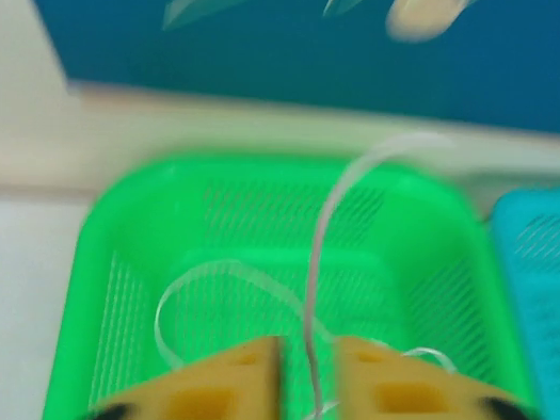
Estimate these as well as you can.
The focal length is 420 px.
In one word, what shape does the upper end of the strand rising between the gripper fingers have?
Curved
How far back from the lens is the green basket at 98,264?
Close to 24.7 cm.
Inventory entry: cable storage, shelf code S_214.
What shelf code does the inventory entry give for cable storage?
The shelf code for cable storage is S_214.
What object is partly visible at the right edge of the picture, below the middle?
A blue plastic basket
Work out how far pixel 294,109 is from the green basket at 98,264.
It comes to 15.1 cm.
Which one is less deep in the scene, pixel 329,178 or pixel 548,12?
Closer: pixel 548,12
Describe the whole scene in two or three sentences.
A bright green plastic basket with perforated sides sits on a pale surface, with part of a blue basket to its right. Blurry yellow and black gripper fingers reach in from the bottom, with a thin whitish strand rising between them and more whitish strand in the green basket. A dark blue area with a few pale shapes fills much of the top of the picture.
